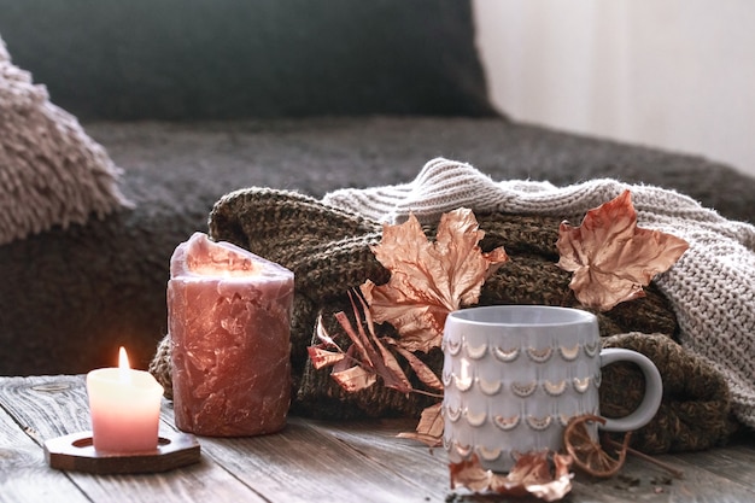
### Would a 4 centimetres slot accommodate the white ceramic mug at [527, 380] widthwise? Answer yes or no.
No.

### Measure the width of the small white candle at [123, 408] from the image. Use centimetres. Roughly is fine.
Approx. 4 centimetres.

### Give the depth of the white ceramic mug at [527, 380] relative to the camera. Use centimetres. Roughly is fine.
Approx. 95 centimetres.

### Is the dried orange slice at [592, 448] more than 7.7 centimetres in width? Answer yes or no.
No.

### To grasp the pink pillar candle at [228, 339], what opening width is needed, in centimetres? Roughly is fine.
Approx. 7 centimetres.

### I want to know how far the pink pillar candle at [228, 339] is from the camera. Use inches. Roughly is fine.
Approx. 41 inches.

